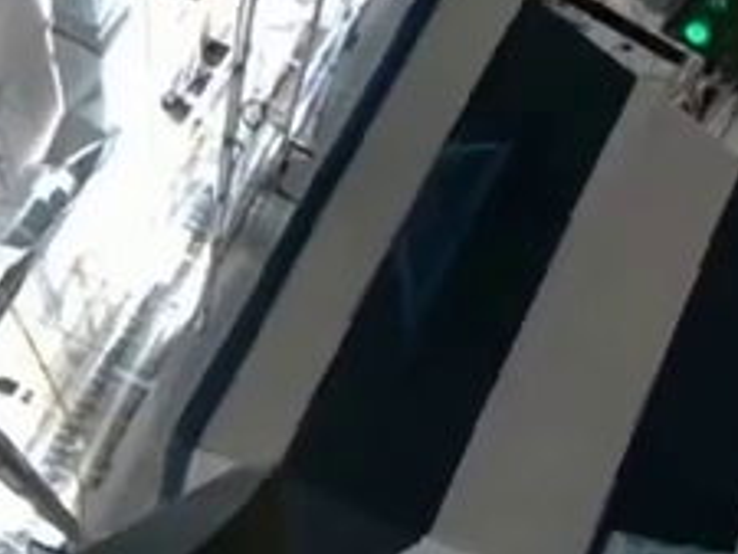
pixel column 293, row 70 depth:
213.5 in
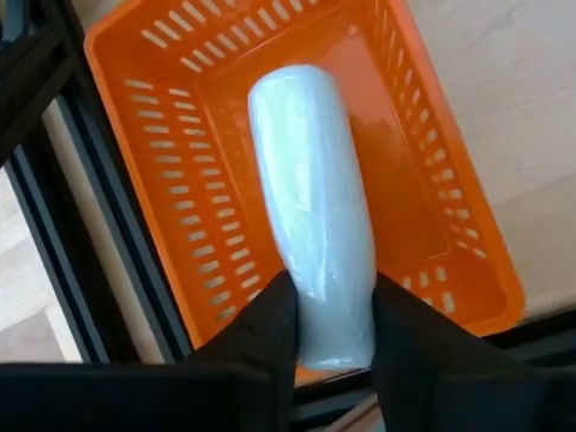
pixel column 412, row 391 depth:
2.6 in
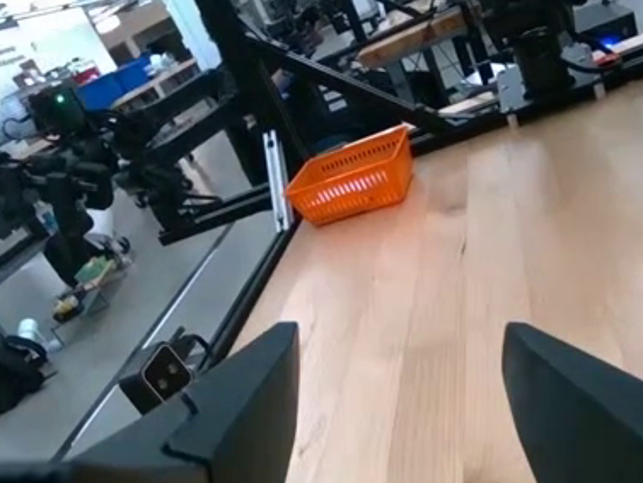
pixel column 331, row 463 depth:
13.6 in
